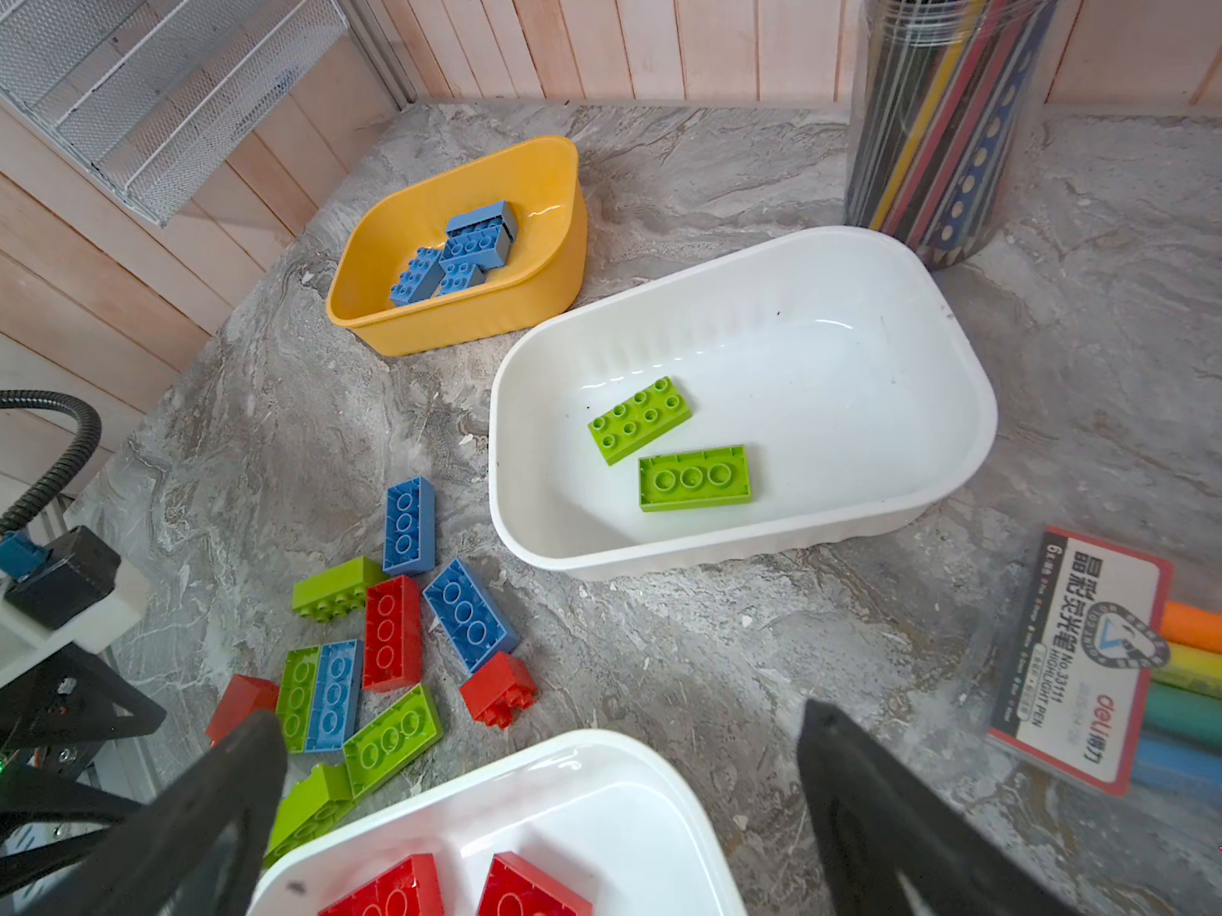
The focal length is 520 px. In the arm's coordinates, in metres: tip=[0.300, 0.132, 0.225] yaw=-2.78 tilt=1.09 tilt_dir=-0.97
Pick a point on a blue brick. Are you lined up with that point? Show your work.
Blue brick: pixel (462, 606)
Going straight down, the gripper lands at: (678, 769)
Gap right in the picture ≈ -0.131 m
Gap up in the picture ≈ 0.088 m
Picture right, in the arm's axes = (cos(yaw), sin(yaw)) = (cos(-2.78), sin(-2.78)) = (-0.935, -0.354)
Picture up, in the arm's axes = (-sin(yaw), cos(yaw)) = (0.354, -0.935)
Move = gap right × picture right + gap up × picture up = -0.131 × (-0.935, -0.354) + 0.088 × (0.354, -0.935) = (0.154, -0.036) m
Goal = tip + move = (0.300, 0.132) + (0.154, -0.036) = (0.454, 0.096) m
Length of the move = √(0.154² + (-0.036)²) = 0.158 m
Lined up (within 0.02 m)? 0.158 ≥ 0.02, so no
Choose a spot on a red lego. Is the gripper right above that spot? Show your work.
Red lego: pixel (499, 690)
Going straight down, the gripper lands at: (678, 769)
Gap right in the picture ≈ -0.099 m
Gap up in the picture ≈ 0.038 m
Picture right, in the arm's axes = (cos(yaw), sin(yaw)) = (cos(-2.78), sin(-2.78)) = (-0.935, -0.354)
Picture up, in the arm's axes = (-sin(yaw), cos(yaw)) = (0.354, -0.935)
Move = gap right × picture right + gap up × picture up = -0.099 × (-0.935, -0.354) + 0.038 × (0.354, -0.935) = (0.106, 0.000) m
Goal = tip + move = (0.300, 0.132) + (0.106, 0.000) = (0.406, 0.132) m
Length of the move = √(0.106² + 0.000²) = 0.106 m
Lined up (within 0.02 m)? 0.106 ≥ 0.02, so no
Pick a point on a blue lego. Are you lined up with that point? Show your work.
Blue lego: pixel (410, 498)
Going straight down, the gripper lands at: (678, 769)
Gap right in the picture ≈ -0.181 m
Gap up in the picture ≈ 0.170 m
Picture right, in the arm's axes = (cos(yaw), sin(yaw)) = (cos(-2.78), sin(-2.78)) = (-0.935, -0.354)
Picture up, in the arm's axes = (-sin(yaw), cos(yaw)) = (0.354, -0.935)
Move = gap right × picture right + gap up × picture up = -0.181 × (-0.935, -0.354) + 0.170 × (0.354, -0.935) = (0.229, -0.095) m
Goal = tip + move = (0.300, 0.132) + (0.229, -0.095) = (0.529, 0.037) m
Length of the move = √(0.229² + (-0.095)²) = 0.248 m
Lined up (within 0.02 m)? 0.248 ≥ 0.02, so no
